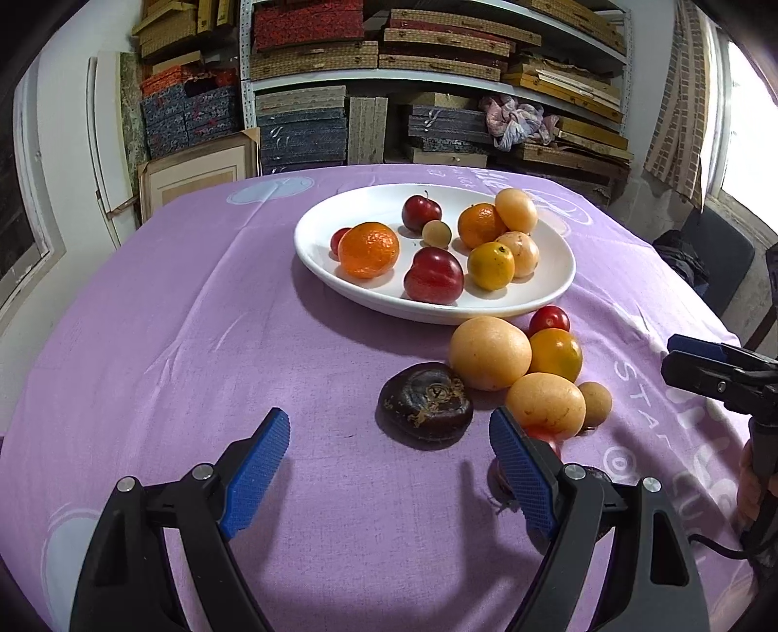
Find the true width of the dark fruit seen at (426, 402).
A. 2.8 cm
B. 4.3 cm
B
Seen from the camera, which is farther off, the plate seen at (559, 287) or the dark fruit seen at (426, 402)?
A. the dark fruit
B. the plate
B
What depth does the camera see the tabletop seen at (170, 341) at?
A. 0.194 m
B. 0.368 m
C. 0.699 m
A
